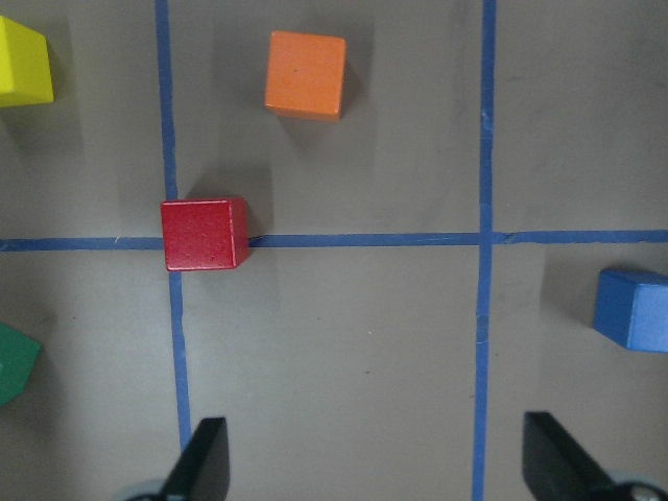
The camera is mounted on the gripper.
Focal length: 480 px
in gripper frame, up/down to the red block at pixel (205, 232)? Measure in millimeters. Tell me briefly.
55 mm up.
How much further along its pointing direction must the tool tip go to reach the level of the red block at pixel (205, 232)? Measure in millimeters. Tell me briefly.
Something like 179 mm.
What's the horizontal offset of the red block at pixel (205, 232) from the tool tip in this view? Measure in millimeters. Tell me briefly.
Around 103 mm left.
